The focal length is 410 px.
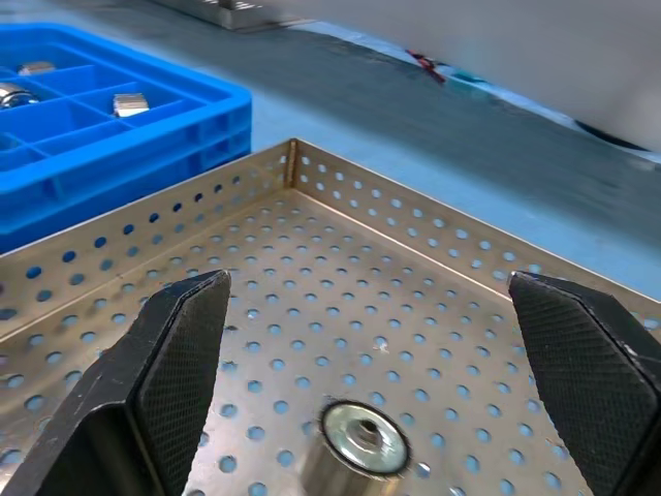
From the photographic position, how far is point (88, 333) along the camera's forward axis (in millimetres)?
183

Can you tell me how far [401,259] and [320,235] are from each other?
54 millimetres

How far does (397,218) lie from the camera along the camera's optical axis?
0.872 feet

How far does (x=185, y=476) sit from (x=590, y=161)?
0.50m

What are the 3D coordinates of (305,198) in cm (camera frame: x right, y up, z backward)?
(-1.6, 3.7, -29.8)

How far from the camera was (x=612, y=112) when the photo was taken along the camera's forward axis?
1.553 feet

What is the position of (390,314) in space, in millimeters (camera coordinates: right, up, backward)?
(34, -35, -220)

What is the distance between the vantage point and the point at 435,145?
41.1 cm

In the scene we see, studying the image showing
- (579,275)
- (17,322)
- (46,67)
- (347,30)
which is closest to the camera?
(17,322)

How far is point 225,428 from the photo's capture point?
0.16 meters

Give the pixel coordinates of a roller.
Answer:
[362,439]

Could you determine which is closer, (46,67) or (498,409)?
(498,409)

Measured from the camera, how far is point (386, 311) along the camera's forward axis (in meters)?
0.22

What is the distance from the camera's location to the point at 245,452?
0.503 feet

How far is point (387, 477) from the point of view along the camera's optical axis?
128 millimetres

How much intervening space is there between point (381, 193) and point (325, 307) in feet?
0.29

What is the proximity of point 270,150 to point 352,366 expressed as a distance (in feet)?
0.49

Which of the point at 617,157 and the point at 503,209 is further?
the point at 617,157
